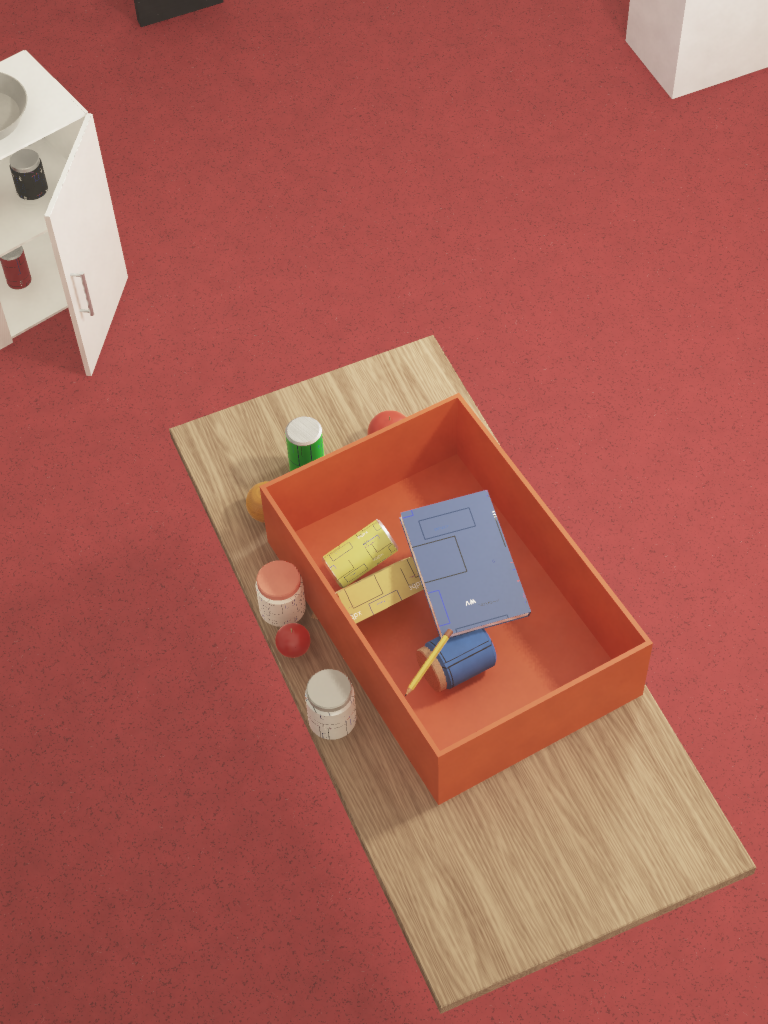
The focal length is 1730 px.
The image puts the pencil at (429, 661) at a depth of 282 centimeters.
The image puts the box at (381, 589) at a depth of 293 centimeters.
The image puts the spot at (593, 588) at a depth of 287 centimeters.
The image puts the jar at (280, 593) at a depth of 292 centimeters.
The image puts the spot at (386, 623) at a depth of 300 centimeters.
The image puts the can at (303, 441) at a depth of 308 centimeters.
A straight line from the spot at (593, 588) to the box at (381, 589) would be 36 centimeters long.
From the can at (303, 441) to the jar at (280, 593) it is 31 centimeters.
